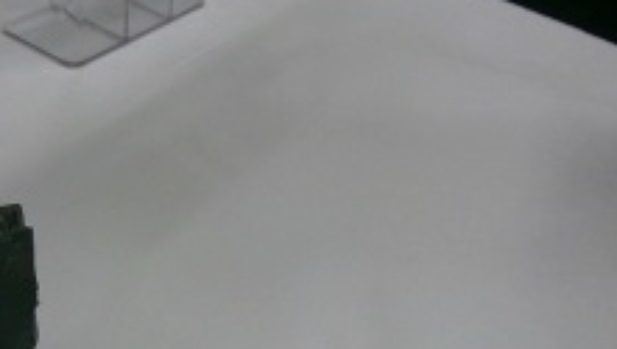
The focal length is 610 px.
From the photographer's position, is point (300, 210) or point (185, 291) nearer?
point (185, 291)

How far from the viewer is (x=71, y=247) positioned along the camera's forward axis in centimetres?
23.5

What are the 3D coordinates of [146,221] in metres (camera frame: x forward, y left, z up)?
(0.255, 0.069, -0.020)

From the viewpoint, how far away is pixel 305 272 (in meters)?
0.253

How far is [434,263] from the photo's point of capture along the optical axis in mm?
275

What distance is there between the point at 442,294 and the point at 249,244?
8.6 cm

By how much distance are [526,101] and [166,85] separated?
0.237 m

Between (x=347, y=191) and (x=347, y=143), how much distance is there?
0.132 feet

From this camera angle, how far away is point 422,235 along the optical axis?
28.8cm

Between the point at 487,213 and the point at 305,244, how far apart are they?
10.3cm

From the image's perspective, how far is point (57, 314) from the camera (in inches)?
8.31

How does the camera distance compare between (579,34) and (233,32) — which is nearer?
(233,32)

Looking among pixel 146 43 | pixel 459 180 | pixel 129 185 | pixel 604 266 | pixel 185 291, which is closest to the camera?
pixel 185 291

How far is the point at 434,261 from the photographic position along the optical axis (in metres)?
0.277

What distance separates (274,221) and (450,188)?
4.05 inches

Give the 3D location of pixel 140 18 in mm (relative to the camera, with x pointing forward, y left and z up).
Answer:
(362, 100, 93)

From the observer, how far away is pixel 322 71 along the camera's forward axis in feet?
1.265

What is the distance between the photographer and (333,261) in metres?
0.262

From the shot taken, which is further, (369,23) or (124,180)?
(369,23)

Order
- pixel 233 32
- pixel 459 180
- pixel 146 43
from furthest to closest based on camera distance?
1. pixel 233 32
2. pixel 146 43
3. pixel 459 180

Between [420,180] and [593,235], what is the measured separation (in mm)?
92

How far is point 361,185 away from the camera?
30.7cm

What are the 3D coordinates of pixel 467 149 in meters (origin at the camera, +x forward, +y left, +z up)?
(0.354, -0.090, 0.014)
